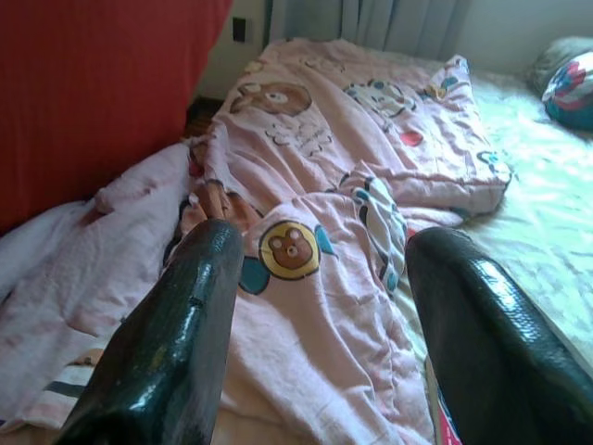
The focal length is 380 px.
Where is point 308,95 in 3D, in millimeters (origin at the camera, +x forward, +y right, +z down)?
(904, 25, -312)

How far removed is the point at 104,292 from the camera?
0.39 meters

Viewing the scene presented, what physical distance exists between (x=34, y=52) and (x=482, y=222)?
0.67m

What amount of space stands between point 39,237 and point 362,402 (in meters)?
0.40

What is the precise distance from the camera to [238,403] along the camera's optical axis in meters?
0.32

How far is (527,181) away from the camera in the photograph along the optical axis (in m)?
0.81

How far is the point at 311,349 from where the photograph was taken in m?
0.37

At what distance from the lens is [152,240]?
1.488ft

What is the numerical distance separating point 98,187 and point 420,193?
0.49m

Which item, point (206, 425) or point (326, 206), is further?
point (326, 206)

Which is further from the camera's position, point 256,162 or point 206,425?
point 256,162

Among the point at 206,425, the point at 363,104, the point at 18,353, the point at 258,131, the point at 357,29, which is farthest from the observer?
the point at 357,29

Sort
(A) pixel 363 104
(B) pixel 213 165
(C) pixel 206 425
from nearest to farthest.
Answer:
(C) pixel 206 425 → (B) pixel 213 165 → (A) pixel 363 104

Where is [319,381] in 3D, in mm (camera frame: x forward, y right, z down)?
(350, 20, 148)

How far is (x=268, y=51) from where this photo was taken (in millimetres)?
1123

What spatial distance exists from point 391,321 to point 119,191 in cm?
37.2

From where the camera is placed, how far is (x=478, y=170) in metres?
0.74

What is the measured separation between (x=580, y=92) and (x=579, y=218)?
49.6cm

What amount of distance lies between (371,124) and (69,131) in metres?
0.57

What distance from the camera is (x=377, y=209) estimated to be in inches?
19.62

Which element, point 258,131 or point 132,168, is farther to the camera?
point 258,131

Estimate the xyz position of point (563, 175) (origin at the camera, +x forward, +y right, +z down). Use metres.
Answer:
(0.849, 0.615, -0.112)

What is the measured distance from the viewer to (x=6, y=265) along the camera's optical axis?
0.39 metres
